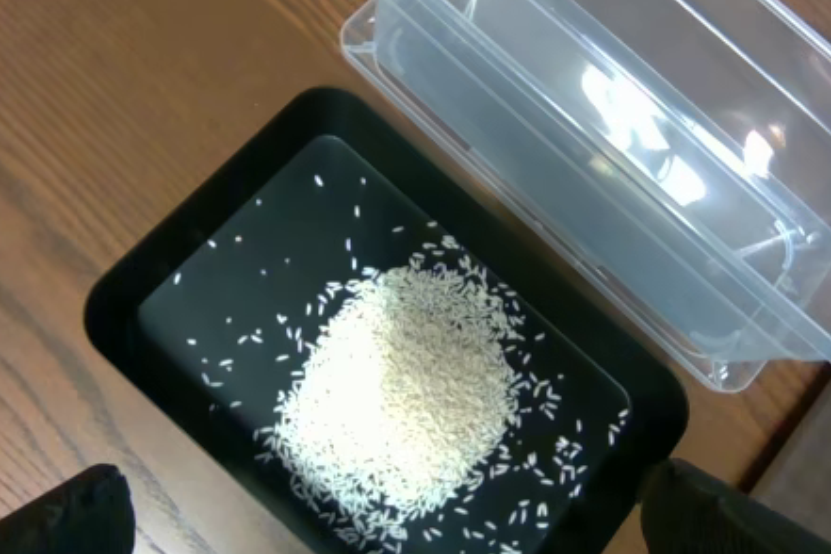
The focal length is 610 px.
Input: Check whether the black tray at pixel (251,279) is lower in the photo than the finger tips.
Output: No.
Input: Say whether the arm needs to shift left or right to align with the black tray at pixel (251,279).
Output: Pretty sure it's left.
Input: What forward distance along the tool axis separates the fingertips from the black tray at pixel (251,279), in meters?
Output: 0.236 meters or so.
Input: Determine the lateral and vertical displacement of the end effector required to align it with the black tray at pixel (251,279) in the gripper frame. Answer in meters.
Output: You'd move 0.073 meters to the left and 0.079 meters down.
